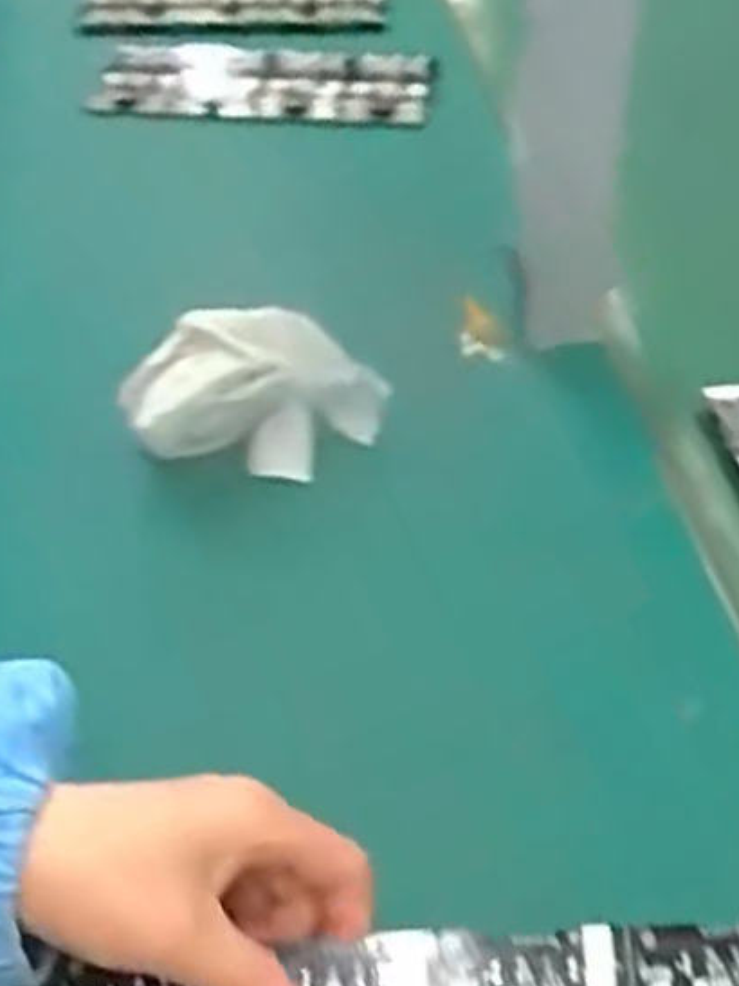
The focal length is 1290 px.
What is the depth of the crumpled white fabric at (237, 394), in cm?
60.2
